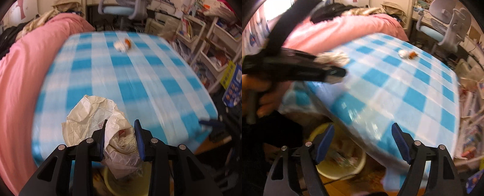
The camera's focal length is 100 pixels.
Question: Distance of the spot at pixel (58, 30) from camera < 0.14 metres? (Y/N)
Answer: N

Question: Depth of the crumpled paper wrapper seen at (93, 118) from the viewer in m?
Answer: 0.120

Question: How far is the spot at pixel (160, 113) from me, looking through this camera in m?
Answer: 0.178

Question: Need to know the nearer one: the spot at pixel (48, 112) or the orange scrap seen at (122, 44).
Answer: spot at pixel (48, 112)

